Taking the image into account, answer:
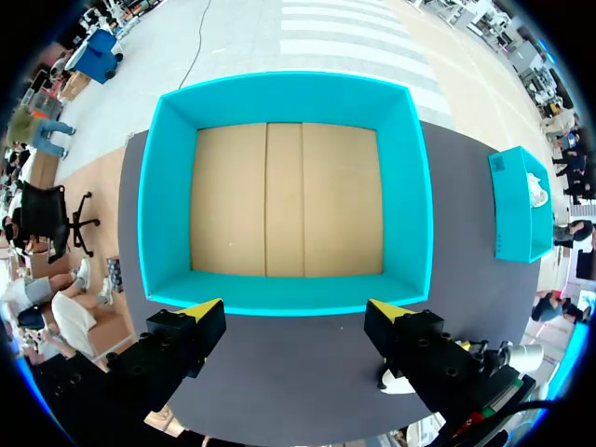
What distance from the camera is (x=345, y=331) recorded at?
0.340 meters

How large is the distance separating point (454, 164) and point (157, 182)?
59.7 centimetres

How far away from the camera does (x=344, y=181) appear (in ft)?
1.092

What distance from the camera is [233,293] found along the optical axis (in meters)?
0.241

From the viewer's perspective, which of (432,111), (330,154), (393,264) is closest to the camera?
(393,264)

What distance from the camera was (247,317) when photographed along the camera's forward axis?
338mm

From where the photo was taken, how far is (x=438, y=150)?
339mm

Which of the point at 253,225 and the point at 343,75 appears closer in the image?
the point at 343,75

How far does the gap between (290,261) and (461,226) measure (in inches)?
15.81

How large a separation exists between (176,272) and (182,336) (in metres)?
0.270

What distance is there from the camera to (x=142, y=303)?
0.335 m

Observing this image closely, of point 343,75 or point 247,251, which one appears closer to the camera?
point 343,75

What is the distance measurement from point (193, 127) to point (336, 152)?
0.280 metres

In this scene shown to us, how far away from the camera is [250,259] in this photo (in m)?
0.332

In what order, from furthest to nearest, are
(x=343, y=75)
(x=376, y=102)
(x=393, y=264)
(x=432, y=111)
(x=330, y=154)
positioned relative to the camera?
(x=432, y=111) → (x=330, y=154) → (x=393, y=264) → (x=376, y=102) → (x=343, y=75)

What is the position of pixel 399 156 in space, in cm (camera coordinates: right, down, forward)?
(15.9, -11.0, 26.1)

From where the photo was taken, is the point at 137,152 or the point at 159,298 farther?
the point at 137,152

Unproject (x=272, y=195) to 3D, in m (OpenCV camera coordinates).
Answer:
(-0.041, -0.057, 0.332)

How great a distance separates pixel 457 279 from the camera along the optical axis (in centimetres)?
34.2

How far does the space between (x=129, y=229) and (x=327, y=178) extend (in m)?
0.447

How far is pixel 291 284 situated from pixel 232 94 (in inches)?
11.93

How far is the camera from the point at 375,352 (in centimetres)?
34.1

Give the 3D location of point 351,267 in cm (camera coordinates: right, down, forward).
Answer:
(9.8, 7.0, 33.3)
